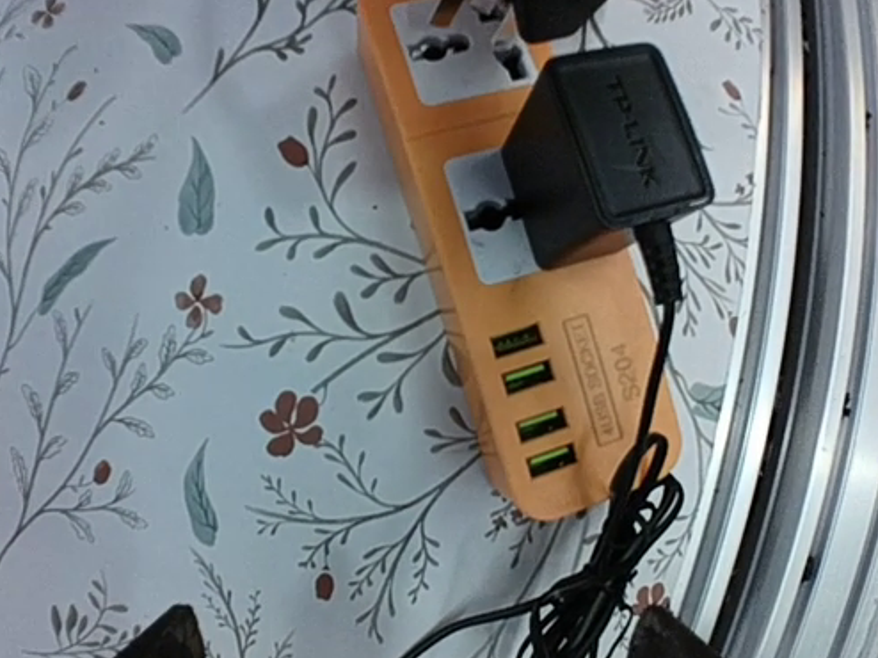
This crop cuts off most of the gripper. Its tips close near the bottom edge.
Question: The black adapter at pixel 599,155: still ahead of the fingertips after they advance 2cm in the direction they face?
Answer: Yes.

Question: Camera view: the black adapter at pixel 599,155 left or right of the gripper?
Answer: Right.

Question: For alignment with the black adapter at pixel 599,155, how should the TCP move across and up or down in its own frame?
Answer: Right: 3.2cm, up: 7.3cm.

